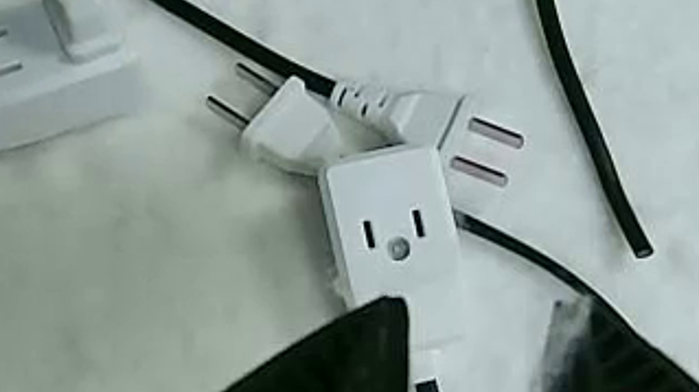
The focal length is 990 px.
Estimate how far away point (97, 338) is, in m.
0.242
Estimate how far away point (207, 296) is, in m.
0.250
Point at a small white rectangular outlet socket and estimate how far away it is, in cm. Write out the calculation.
Location: (391, 226)
Edge pixels: (335, 261), (456, 240)
Size in the image = sqrt((456 - 335)^2 + (261 - 240)^2) = 123 px
Physical size: about 2.9 cm
Distance from the camera = focal length * physical size / size in the image = 990 * 2.9 / 123 = 23.3 cm
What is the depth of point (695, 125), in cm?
28.7
